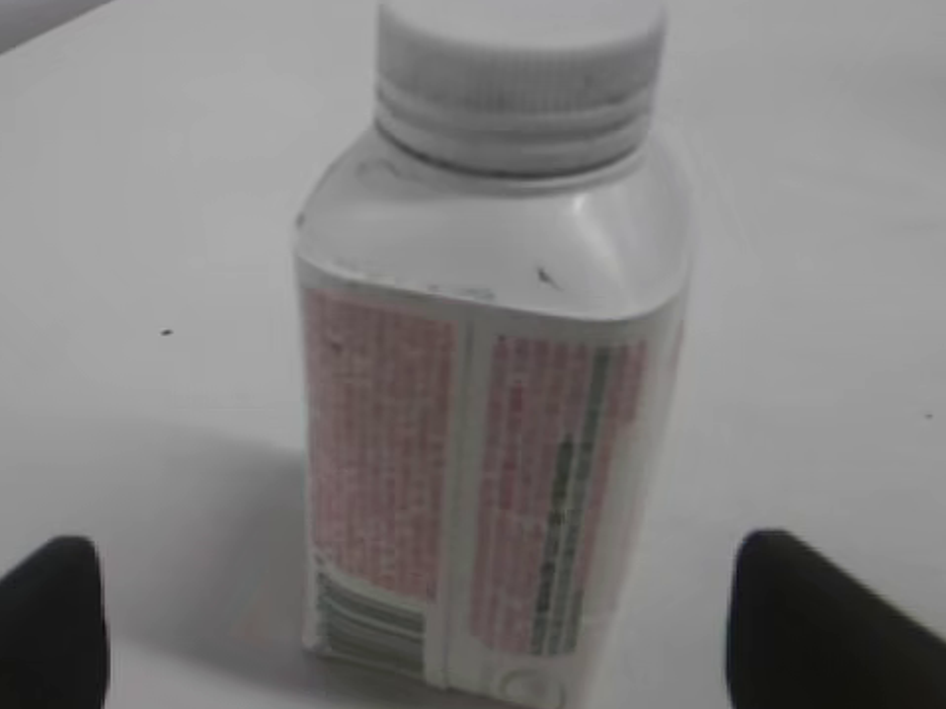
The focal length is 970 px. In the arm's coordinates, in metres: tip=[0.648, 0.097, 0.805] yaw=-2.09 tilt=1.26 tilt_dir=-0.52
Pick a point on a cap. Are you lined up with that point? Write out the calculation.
Cap: at (522, 62)
Where the gripper would land if it went straight down: below the picture
Gap right in the picture ≈ 0.013 m
Gap up in the picture ≈ 0.057 m
Picture right, in the arm's axes = (cos(yaw), sin(yaw)) = (cos(-2.09), sin(-2.09)) = (-0.496, -0.868)
Picture up, in the arm's axes = (-sin(yaw), cos(yaw)) = (0.868, -0.496)
Move = gap right · picture right + gap up · picture up = 0.013 · (-0.496, -0.868) + 0.057 · (0.868, -0.496) = (0.043, -0.040) m
Goal = tip + move = (0.648, 0.097) + (0.043, -0.040) = (0.691, 0.057) m
Distance to move = √(0.043² + (-0.040)²) = 0.059 m
Lined up (within 0.02 m)? 0.059 ≥ 0.02, so no
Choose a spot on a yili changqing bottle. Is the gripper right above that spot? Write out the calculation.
Yili changqing bottle: at (492, 451)
Where the gripper would land if it went straight down: below the picture
Gap right in the picture ≈ 0.012 m
Gap up in the picture ≈ 0.036 m
Picture right, in the arm's axes = (cos(yaw), sin(yaw)) = (cos(-2.09), sin(-2.09)) = (-0.496, -0.868)
Picture up, in the arm's axes = (-sin(yaw), cos(yaw)) = (0.868, -0.496)
Move = gap right · picture right + gap up · picture up = 0.012 · (-0.496, -0.868) + 0.036 · (0.868, -0.496) = (0.025, -0.028) m
Goal = tip + move = (0.648, 0.097) + (0.025, -0.028) = (0.673, 0.069) m
Distance to move = √(0.025² + (-0.028)²) = 0.038 m
Lined up (within 0.02 m)? 0.038 ≥ 0.02, so no
